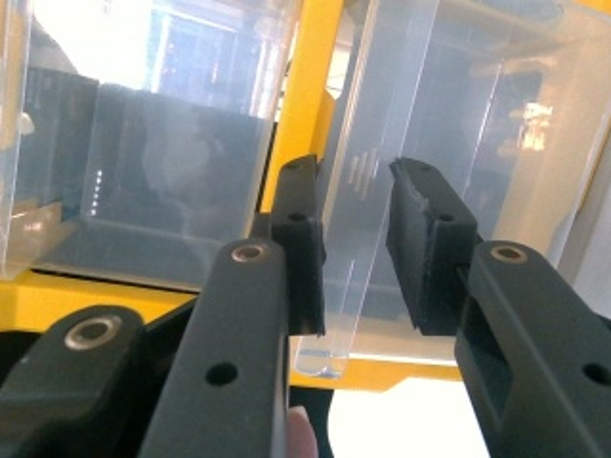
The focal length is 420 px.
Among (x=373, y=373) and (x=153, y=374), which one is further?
(x=373, y=373)

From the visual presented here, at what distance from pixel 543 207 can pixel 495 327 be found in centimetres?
10.1

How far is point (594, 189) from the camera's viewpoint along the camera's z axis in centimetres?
14.9

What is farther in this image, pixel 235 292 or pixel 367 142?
pixel 367 142

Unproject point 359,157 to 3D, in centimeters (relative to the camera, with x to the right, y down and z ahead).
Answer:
(1.4, -1.8, 10.5)

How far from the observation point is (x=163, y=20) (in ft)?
0.59

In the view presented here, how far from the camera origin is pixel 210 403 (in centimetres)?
5.1

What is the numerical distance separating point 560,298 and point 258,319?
0.161 feet

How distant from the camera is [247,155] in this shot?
0.618 ft

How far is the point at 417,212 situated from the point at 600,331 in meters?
0.04

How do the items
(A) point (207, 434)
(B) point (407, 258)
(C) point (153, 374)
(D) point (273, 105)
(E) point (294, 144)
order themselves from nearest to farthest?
1. (A) point (207, 434)
2. (C) point (153, 374)
3. (B) point (407, 258)
4. (E) point (294, 144)
5. (D) point (273, 105)

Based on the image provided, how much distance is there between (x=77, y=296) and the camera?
13.5cm

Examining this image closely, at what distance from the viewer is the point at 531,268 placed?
7.4 centimetres

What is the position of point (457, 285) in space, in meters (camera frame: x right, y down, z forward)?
(0.032, 0.012, 0.084)

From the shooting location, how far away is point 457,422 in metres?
0.20

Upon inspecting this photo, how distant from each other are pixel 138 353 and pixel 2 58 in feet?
0.35

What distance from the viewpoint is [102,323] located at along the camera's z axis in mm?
67

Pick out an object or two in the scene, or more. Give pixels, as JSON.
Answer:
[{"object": "clear drawer", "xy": [497, 123]}]
